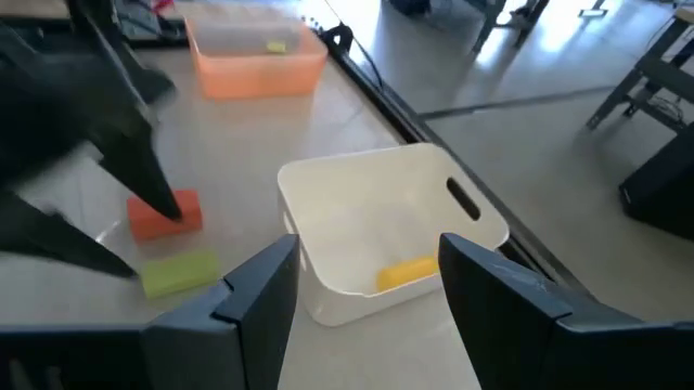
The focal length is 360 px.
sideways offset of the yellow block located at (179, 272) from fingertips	Left by 150 millimeters.
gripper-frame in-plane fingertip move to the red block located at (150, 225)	Left by 188 millimeters, down by 86 millimeters.
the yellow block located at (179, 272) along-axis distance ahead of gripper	158 millimeters.
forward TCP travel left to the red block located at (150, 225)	193 millimeters.
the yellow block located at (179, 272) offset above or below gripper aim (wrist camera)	Down by 112 millimeters.
